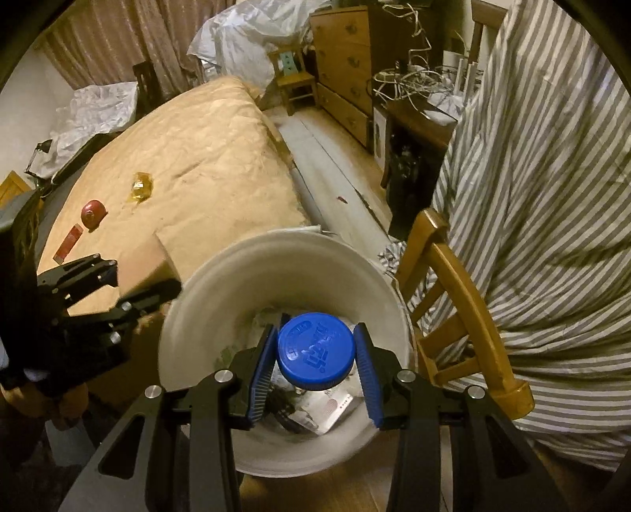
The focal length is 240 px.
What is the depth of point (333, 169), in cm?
119.5
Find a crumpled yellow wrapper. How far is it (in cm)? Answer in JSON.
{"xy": [142, 187], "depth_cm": 42.9}
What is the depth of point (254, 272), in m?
0.304
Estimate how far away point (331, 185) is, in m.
1.131
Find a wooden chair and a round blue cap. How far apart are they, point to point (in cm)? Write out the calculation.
Wooden chair: at (461, 300), depth: about 23.5 cm
Round blue cap: at (316, 350), depth: about 10.0 cm
Difference across the image: about 16.4 cm
Depth difference = 23.5 - 10.0 = 13.5 cm
Straight-line distance = sqrt(difference across the image^2 + depth difference^2) = sqrt(16.4^2 + 13.5^2) = 21.2 cm
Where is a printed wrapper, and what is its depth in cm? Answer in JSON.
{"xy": [329, 411], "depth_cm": 29.5}
